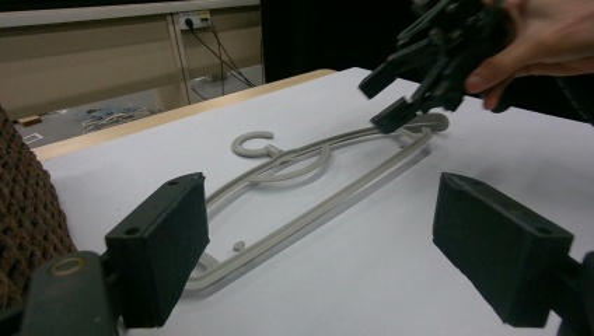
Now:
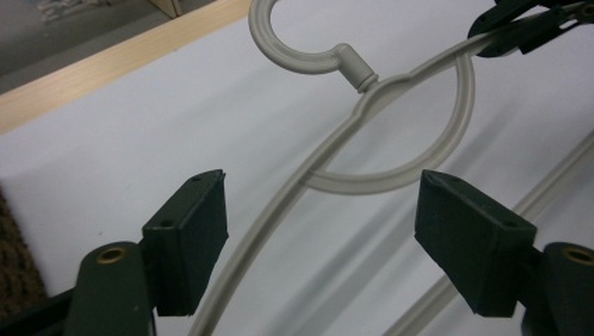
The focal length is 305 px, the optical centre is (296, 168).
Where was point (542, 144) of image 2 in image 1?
[463, 165]
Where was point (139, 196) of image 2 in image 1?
[153, 190]
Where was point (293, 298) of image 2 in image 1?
[263, 248]
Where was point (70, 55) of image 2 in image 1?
hidden
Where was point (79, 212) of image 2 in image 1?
[105, 197]
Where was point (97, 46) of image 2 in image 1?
hidden
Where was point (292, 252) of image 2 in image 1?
[265, 221]
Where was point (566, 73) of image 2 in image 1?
[480, 129]
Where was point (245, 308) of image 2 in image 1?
[224, 253]
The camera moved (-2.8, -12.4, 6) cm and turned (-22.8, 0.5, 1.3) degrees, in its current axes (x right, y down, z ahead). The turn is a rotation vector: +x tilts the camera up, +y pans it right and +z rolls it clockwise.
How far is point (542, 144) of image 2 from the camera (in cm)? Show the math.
Same point in image 1: (463, 165)
Lens distortion: small
Without the rotation = (463, 165) rotated by (22.8, -0.5, -1.3) degrees = (473, 32)
Parallax in y = 32 − 144 = -112 px
Pixels from centre = 32 − 168 = -136 px
Depth = (focal length × move down − pixels from centre × move ahead) / parallax = (305 × (-12.4) − (-136) × 6) / (-112) = (-3782 − (-816)) / (-112) = -2966 / (-112) = 26.5 cm
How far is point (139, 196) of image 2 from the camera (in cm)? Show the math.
Same point in image 1: (153, 190)
Lens distortion: small
Without the rotation = (153, 190) rotated by (22.8, -0.5, -1.3) degrees = (141, 68)
Parallax in y = 68 − 196 = -128 px
Pixels from centre = 68 − 168 = -100 px
Depth = (focal length × move down − pixels from centre × move ahead) / parallax = (305 × (-12.4) − (-100) × 6) / (-128) = (-3782 − (-600)) / (-128) = -3182 / (-128) = 24.9 cm
